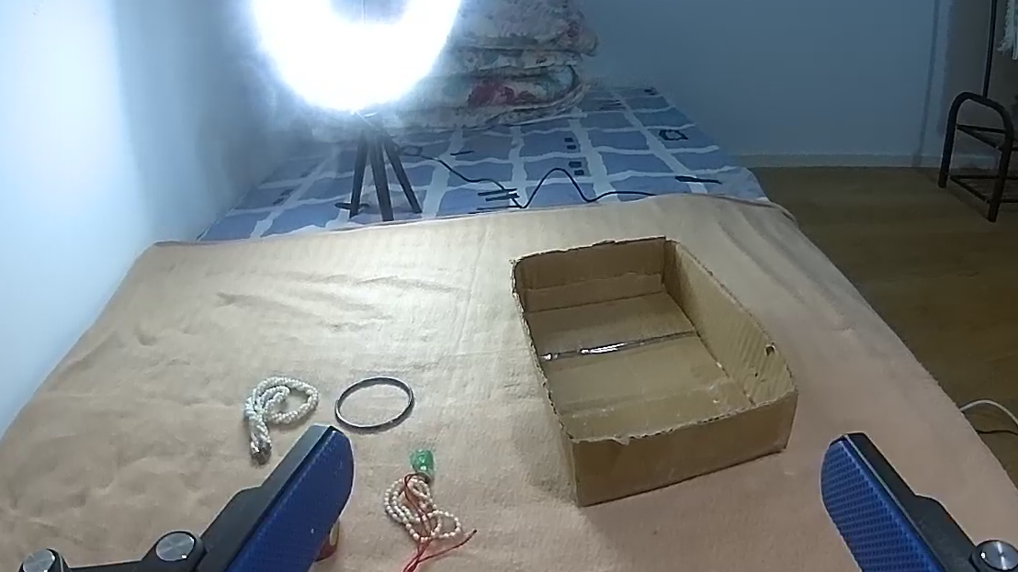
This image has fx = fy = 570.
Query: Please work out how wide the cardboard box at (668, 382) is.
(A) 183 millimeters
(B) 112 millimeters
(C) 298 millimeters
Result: A
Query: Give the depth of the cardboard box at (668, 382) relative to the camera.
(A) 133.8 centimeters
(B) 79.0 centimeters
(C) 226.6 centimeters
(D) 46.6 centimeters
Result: D
